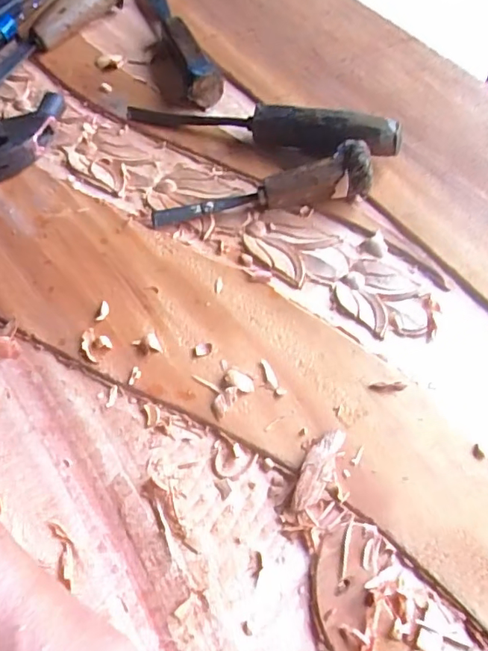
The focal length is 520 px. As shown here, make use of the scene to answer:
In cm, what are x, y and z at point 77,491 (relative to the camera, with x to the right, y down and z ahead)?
(-10.5, 10.5, 32.6)

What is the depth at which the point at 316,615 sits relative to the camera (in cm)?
28.8

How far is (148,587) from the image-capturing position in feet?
0.980

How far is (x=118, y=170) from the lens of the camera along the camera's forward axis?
0.454 meters

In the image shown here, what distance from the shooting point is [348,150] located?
407 mm

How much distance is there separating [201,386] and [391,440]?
13.0 cm

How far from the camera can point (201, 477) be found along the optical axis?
327 millimetres

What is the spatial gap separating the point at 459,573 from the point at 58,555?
0.767 feet

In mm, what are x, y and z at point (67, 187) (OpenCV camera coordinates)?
(-153, -120, 447)

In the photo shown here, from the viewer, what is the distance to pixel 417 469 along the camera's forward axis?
323 mm

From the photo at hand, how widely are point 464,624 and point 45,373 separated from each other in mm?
304

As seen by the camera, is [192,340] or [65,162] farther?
[65,162]

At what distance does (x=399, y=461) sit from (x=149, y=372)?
175mm

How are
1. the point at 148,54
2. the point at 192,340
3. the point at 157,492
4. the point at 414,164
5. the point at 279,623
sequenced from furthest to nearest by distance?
1. the point at 148,54
2. the point at 414,164
3. the point at 192,340
4. the point at 157,492
5. the point at 279,623

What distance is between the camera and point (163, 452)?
0.336m

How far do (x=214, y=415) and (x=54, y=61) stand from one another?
0.414m

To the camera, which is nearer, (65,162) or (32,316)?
(32,316)

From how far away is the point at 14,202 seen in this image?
1.426 ft

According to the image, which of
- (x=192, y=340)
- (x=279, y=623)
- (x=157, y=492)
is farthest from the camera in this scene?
(x=192, y=340)

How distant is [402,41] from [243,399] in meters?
0.414

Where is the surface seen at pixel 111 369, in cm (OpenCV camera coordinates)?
(-9.3, 3.1, 36.0)

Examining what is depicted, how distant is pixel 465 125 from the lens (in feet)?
1.535

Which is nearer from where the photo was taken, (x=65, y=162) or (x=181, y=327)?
(x=181, y=327)
